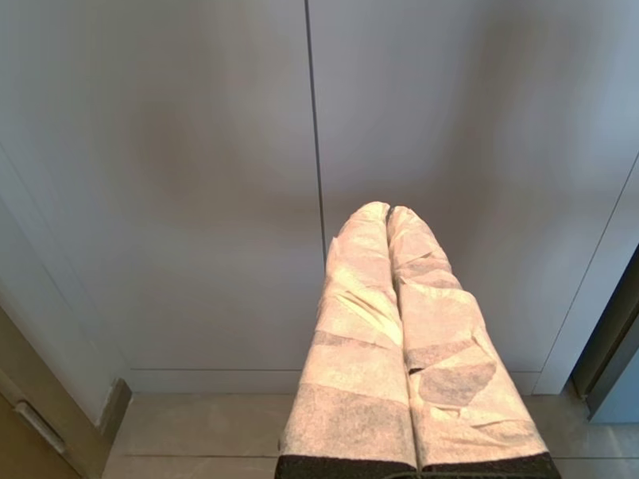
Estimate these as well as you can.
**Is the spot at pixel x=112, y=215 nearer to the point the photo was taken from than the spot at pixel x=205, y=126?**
No.

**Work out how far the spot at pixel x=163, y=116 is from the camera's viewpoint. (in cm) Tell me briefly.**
Depth: 72.5 cm.

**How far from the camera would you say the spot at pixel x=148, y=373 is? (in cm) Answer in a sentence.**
The depth is 122.4 cm.

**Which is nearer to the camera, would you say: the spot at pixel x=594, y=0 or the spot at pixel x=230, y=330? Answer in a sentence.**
The spot at pixel x=594, y=0 sits closer.

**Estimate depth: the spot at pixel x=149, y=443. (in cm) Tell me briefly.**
Approximately 119.1 cm.

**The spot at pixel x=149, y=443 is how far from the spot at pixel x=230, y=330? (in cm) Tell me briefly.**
36.1 cm

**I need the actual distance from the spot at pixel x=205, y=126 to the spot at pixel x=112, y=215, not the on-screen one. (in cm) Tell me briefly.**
Approximately 24.9 cm.

